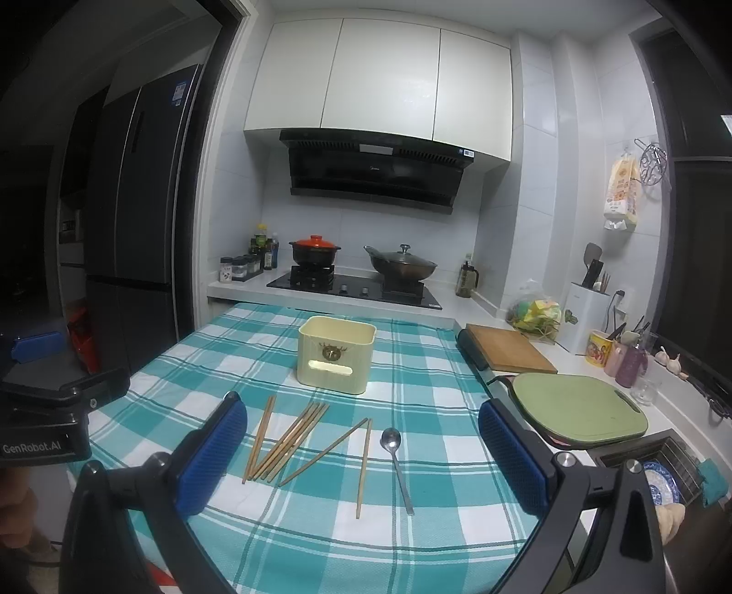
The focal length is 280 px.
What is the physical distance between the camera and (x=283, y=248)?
1572 mm

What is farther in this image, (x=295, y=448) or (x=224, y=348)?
(x=224, y=348)

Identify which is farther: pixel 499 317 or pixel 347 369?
pixel 499 317

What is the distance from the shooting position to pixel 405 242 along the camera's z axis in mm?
1527

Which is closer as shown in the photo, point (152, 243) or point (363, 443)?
point (363, 443)

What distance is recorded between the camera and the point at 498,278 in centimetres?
114.0

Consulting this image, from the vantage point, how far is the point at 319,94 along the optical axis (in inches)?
38.06

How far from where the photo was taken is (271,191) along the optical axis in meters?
1.47

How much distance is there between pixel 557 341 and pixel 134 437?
1.29 metres

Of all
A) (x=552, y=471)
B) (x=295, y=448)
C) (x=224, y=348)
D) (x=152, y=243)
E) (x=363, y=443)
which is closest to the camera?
(x=552, y=471)

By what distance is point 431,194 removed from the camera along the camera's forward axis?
1.33m

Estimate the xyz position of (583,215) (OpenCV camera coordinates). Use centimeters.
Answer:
(87.4, -39.7, 79.5)

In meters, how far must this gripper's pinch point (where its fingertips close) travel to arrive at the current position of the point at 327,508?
0.30

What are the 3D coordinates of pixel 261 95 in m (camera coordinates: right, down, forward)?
(-0.472, -1.052, 0.967)

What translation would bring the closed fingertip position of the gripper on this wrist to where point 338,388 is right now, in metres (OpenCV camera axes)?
(-0.050, 0.120, 0.470)

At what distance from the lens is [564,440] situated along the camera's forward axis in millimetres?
370

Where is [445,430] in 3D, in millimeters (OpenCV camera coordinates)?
(167, 226, 505)

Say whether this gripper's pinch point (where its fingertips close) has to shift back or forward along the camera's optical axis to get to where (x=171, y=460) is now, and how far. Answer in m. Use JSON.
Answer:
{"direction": "back", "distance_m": 0.066}

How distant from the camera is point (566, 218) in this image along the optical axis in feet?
2.85

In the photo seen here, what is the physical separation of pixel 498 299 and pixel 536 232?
0.34 meters

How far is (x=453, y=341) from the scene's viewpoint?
3.197 ft

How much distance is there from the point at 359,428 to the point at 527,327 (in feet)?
2.67

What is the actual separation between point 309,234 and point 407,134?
31.03 inches

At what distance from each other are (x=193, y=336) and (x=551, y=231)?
55.82 inches

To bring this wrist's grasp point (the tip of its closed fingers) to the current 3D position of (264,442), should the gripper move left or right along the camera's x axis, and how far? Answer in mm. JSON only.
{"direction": "left", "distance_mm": 164}

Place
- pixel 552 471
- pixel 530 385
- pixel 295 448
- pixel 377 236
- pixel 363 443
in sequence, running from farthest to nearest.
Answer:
pixel 377 236 > pixel 530 385 > pixel 363 443 > pixel 295 448 > pixel 552 471

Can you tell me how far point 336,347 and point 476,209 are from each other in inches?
51.58
